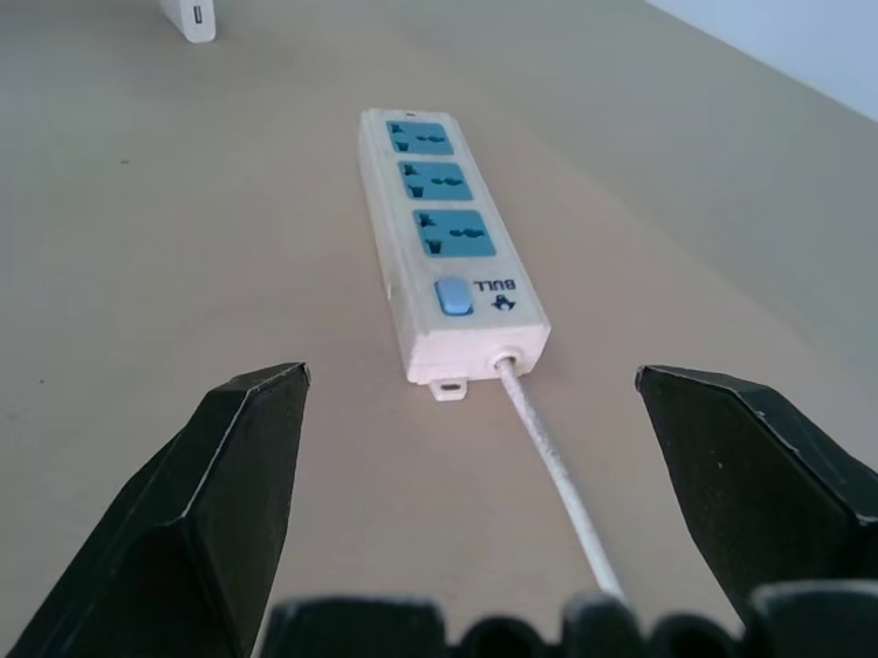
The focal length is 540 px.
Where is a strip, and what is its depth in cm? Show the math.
Pixel: (446, 241)
Edge pixels: (380, 263), (506, 231)
Size in pixels = √((506 - 380)² + (263 - 231)²) = 130 px
Real size ≈ 5.9 cm
Distance from the camera = focal length × real size / size in pixels = 540 × 5.9 / 130 = 24.5 cm
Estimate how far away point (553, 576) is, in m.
0.18
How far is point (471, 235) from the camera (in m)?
0.24
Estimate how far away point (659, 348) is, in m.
0.26
